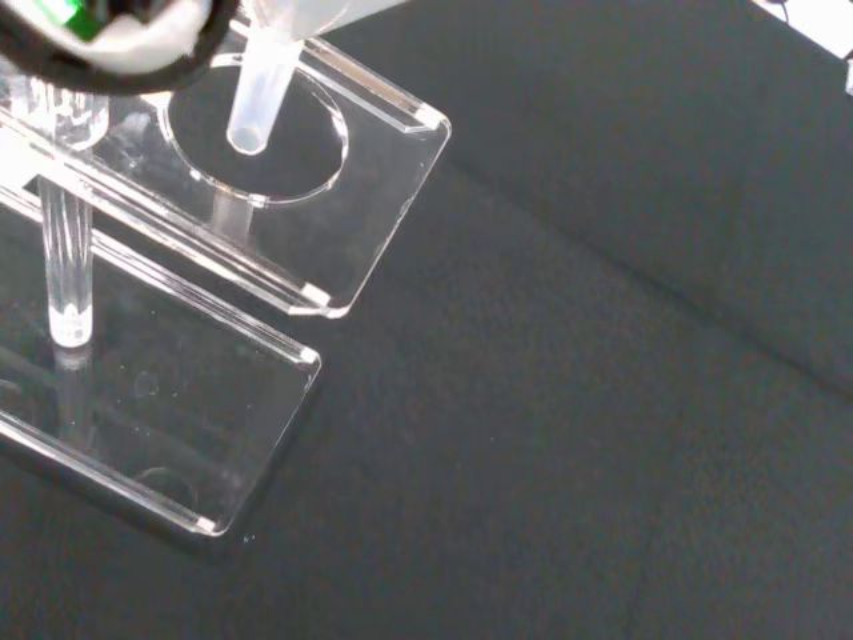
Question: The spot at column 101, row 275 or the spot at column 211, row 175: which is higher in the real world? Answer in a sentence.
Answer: The one that's higher is the spot at column 211, row 175.

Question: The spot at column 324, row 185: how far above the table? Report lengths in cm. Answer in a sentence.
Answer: Measured up from the table, the spot at column 324, row 185 is at 18.7 centimetres.

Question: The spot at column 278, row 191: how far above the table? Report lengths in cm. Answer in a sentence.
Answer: Measured up from the table, the spot at column 278, row 191 is at 18.6 centimetres.

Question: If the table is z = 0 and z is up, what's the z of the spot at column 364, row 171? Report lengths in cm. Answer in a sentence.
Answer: Relative to the table, the height of the spot at column 364, row 171 is 18.7 centimetres.

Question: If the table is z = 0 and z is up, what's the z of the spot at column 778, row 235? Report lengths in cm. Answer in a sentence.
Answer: Relative to the table, the height of the spot at column 778, row 235 is 0.0 centimetres.

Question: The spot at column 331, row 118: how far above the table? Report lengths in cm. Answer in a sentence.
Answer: The spot at column 331, row 118 is 18.5 centimetres above the table.

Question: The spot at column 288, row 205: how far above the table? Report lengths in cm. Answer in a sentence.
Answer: Relative to the table, the height of the spot at column 288, row 205 is 18.6 centimetres.

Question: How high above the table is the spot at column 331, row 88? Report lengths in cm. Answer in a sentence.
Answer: Relative to the table, the height of the spot at column 331, row 88 is 18.5 centimetres.

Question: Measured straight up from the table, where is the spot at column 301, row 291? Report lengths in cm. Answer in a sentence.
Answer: The spot at column 301, row 291 is 18.6 centimetres above the table.

